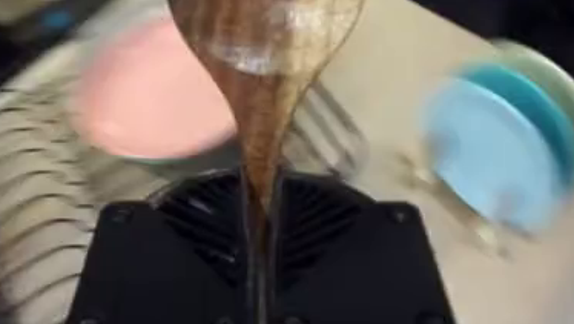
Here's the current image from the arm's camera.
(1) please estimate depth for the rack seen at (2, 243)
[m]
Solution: approximately 0.502 m
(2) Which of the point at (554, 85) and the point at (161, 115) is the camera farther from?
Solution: the point at (161, 115)
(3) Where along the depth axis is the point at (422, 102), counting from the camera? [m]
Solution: approximately 0.538 m
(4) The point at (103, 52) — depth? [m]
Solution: approximately 0.512 m
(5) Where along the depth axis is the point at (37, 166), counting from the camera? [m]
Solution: approximately 0.542 m
